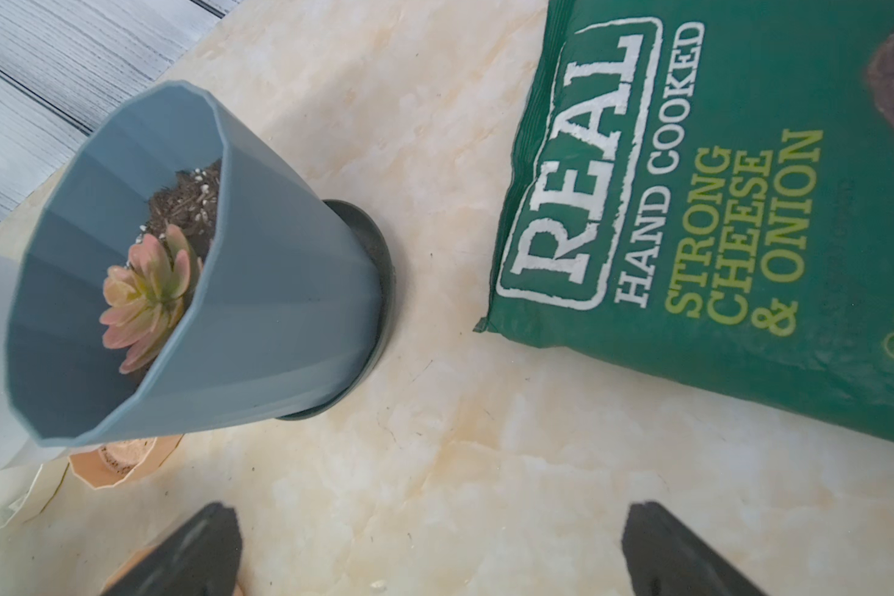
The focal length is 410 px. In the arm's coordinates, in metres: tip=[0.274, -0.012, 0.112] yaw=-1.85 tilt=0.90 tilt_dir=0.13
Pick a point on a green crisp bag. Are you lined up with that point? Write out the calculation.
Green crisp bag: pixel (761, 223)
Where the gripper would land if lowered vertically: (536, 472)
Offset right in the image ~ 0.092 m
Offset up in the image ~ 0.082 m
Image right, in the arm's axes = (cos(yaw), sin(yaw)) = (cos(-1.85), sin(-1.85)) = (-0.276, -0.961)
Image up, in the arm's axes = (-sin(yaw), cos(yaw)) = (0.961, -0.276)
Move = offset right * image right + offset up * image up = 0.092 * (-0.276, -0.961) + 0.082 * (0.961, -0.276) = (0.053, -0.111) m
New position = tip + move = (0.274, -0.012) + (0.053, -0.111) = (0.327, -0.123) m
Distance to move = sqrt(0.053**2 + (-0.111)**2) = 0.123 m
Lined up (within 0.02 m)? 0.123 >= 0.02, so no
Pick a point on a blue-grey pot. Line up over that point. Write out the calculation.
Blue-grey pot: pixel (268, 348)
Where the gripper would land if lowered vertically: (536, 472)
Offset right in the image ~ -0.080 m
Offset up in the image ~ 0.043 m
Image right, in the arm's axes = (cos(yaw), sin(yaw)) = (cos(-1.85), sin(-1.85)) = (-0.276, -0.961)
Image up, in the arm's axes = (-sin(yaw), cos(yaw)) = (0.961, -0.276)
Move = offset right * image right + offset up * image up = -0.080 * (-0.276, -0.961) + 0.043 * (0.961, -0.276) = (0.063, 0.065) m
New position = tip + move = (0.274, -0.012) + (0.063, 0.065) = (0.337, 0.053) m
Distance to move = sqrt(0.063**2 + 0.065**2) = 0.091 m
Lined up before the move (within 0.02 m)? 0.091 >= 0.02, so no
